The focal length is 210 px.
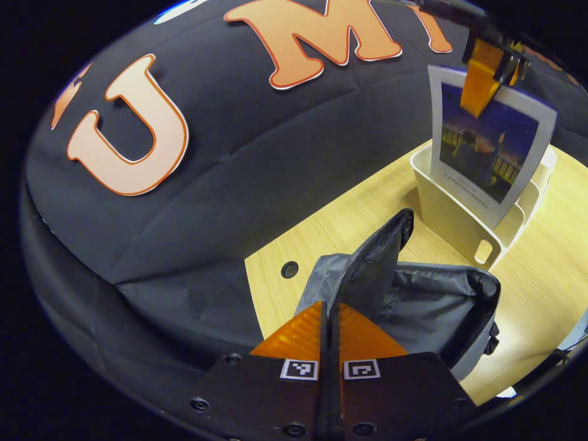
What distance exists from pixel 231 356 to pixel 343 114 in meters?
0.526

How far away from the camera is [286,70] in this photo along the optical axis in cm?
30.3

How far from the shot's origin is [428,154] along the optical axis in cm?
32.8

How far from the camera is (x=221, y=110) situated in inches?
12.83

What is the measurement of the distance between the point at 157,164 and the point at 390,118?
60.0cm

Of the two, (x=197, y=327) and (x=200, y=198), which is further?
(x=197, y=327)

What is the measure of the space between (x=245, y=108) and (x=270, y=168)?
0.177m

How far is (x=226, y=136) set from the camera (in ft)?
1.218

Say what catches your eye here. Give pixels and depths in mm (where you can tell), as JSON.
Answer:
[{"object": "wooden table", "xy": [556, 254]}, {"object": "grey schoolbag", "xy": [435, 306], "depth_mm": 272}, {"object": "book", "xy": [489, 146]}, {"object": "white bookshelf", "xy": [454, 216], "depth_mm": 278}]

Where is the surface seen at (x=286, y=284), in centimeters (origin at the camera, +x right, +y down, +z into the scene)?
(-2.3, 19.5, 52.6)

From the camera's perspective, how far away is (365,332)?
9.0 centimetres

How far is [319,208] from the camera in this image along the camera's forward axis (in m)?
0.644

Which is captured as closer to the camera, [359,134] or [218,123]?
[218,123]

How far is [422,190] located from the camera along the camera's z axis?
34.0 cm

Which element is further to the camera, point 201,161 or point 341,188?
point 341,188

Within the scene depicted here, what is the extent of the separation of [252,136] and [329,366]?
43.8cm

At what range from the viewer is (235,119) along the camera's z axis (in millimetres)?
351

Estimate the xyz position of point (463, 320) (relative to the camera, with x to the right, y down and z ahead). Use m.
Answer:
(0.284, 0.202, 0.220)
